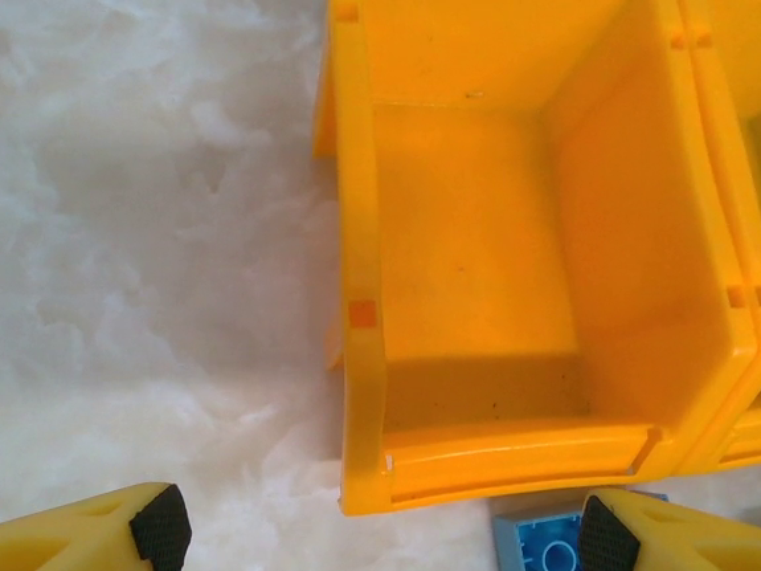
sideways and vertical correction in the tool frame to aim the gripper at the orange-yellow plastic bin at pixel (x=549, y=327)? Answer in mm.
right by 73 / down by 29

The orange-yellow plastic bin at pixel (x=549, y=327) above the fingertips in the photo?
yes

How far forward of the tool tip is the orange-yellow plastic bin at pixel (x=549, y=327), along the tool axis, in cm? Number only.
13.2

